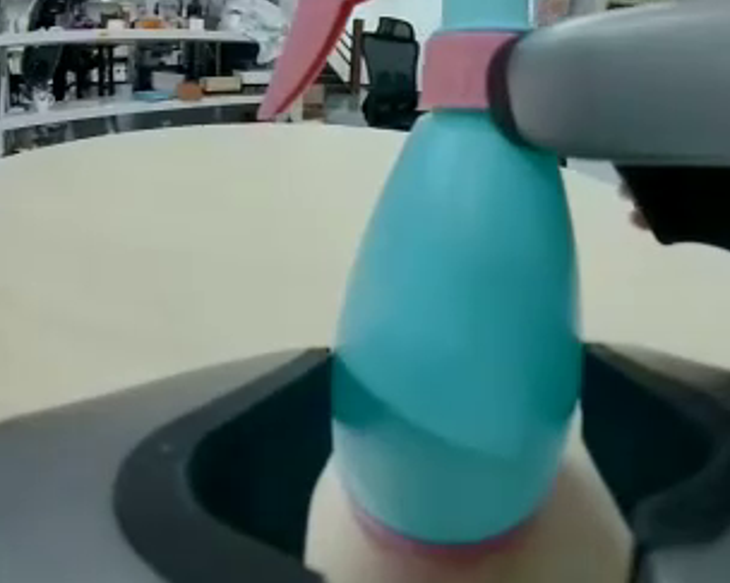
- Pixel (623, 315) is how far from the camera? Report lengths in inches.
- approx. 8.8 in
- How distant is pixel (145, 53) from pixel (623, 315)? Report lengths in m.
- approx. 4.946 m
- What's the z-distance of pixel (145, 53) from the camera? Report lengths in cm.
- approx. 340.4 cm
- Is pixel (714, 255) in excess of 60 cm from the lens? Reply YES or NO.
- NO
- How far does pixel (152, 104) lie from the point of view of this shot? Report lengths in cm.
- approx. 186.7 cm
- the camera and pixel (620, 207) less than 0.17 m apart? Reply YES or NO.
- NO
